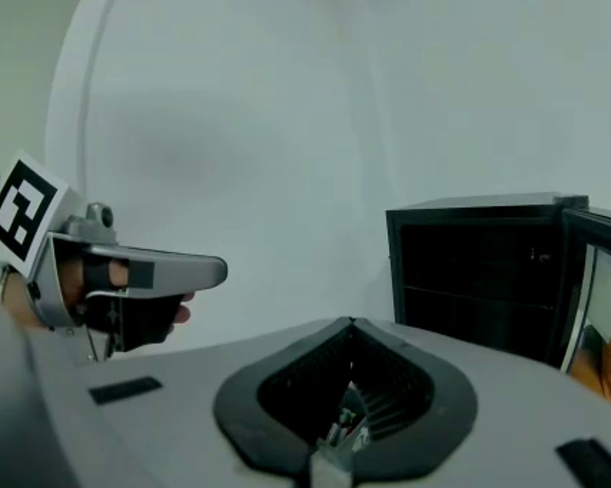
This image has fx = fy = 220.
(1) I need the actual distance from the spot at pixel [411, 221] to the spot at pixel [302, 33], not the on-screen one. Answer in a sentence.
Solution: The segment joining the spot at pixel [411, 221] and the spot at pixel [302, 33] has a length of 869 mm.
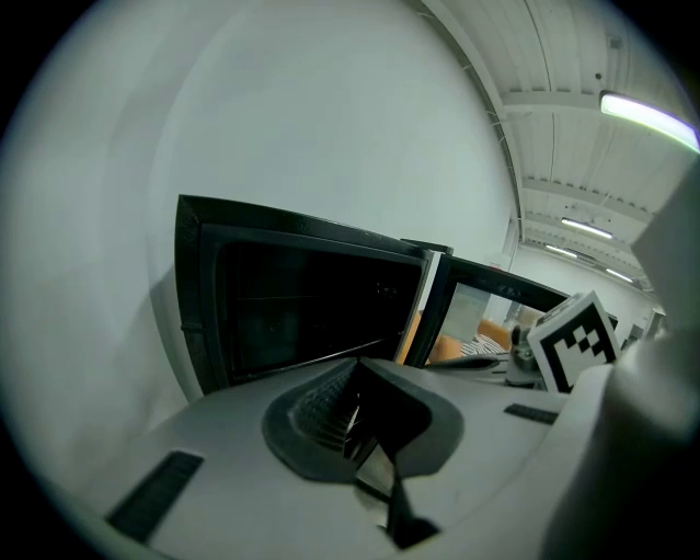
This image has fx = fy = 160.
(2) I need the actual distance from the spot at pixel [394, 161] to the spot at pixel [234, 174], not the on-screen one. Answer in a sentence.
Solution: The segment joining the spot at pixel [394, 161] and the spot at pixel [234, 174] has a length of 589 mm.
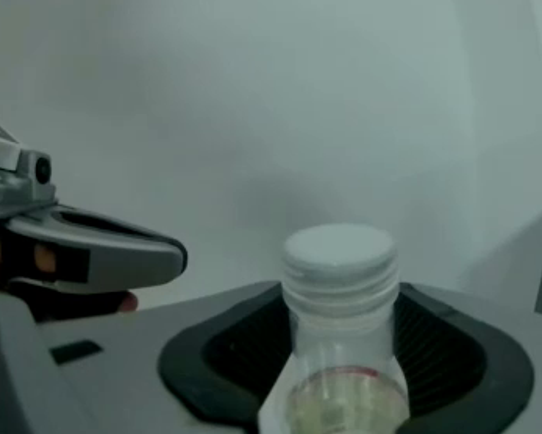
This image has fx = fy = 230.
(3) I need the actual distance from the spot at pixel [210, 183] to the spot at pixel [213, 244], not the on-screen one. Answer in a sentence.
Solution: The segment joining the spot at pixel [210, 183] and the spot at pixel [213, 244] has a length of 74 mm.
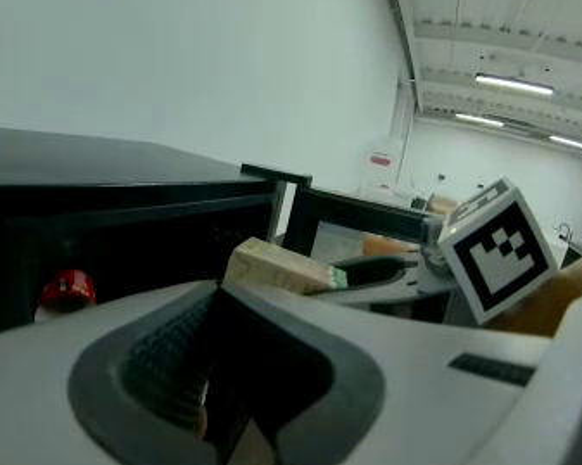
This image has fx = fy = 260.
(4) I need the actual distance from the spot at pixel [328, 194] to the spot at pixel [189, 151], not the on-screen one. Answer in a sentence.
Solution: The segment joining the spot at pixel [328, 194] and the spot at pixel [189, 151] has a length of 432 mm.
